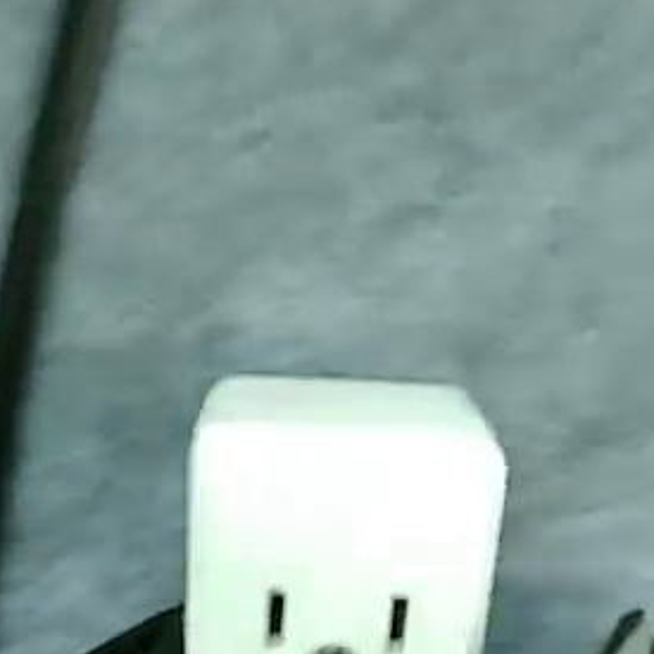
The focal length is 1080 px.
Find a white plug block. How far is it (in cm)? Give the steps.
Pixel: (346, 498)
Endpoints: (187, 630), (482, 641)
Span in pixels = √((482 - 187)² + (641 - 630)²) = 295 px
Physical span ≈ 3.0 cm
Depth = focal length · physical span / span in pixels = 1080 · 3.0 / 295 = 11.0 cm
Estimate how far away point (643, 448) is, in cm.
11.3
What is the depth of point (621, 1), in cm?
9.8
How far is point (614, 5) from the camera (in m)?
0.098
